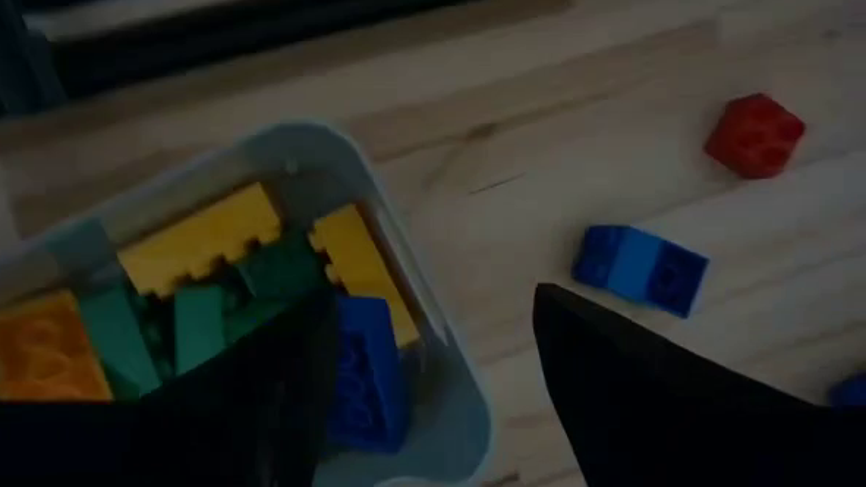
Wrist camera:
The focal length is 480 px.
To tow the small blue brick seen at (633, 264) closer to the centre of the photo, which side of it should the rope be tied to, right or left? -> left
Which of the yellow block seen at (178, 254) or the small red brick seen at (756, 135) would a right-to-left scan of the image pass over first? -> the small red brick
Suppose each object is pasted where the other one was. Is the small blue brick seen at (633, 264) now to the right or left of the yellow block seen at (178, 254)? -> left
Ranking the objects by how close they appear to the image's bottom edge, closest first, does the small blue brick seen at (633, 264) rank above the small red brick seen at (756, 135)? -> yes
